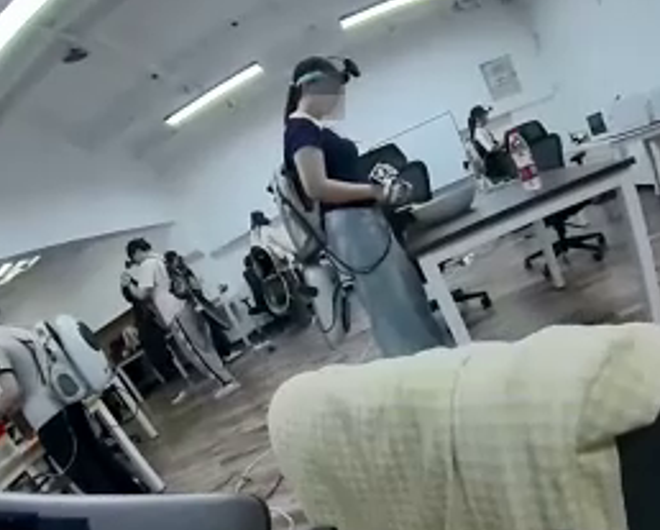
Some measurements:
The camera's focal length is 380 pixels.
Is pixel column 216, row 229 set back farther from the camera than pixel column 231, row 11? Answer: Yes
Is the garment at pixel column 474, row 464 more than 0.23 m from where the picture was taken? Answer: No
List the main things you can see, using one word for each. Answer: People, tables, chairs, bottle, backpacks, lights, whiteboard, cloth, floor
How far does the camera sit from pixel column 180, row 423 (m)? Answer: 3.52
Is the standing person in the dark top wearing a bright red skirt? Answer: No, the skirt is a grayish blue.
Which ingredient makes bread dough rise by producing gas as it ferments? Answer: Yeast
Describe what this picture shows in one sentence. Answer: A tilted view of a bright workroom where several people, some wearing headgear and backpacks, are busy around tables and office chairs.
